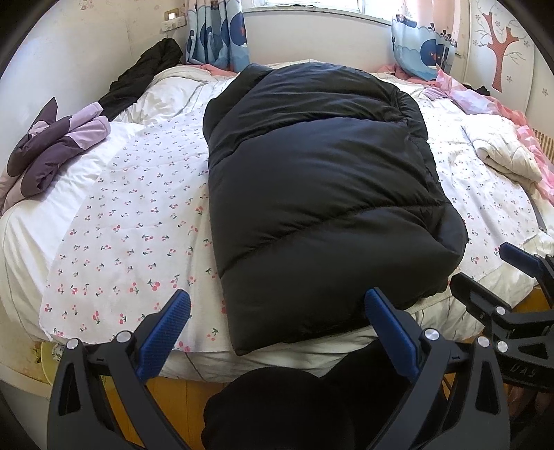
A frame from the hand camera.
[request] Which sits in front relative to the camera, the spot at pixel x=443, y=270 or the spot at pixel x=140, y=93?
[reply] the spot at pixel x=443, y=270
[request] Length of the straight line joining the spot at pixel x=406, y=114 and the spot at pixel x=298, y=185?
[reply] 0.186 m
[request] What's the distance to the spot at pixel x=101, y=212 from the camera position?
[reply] 0.294 m
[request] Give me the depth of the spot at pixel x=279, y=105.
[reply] 0.188 m
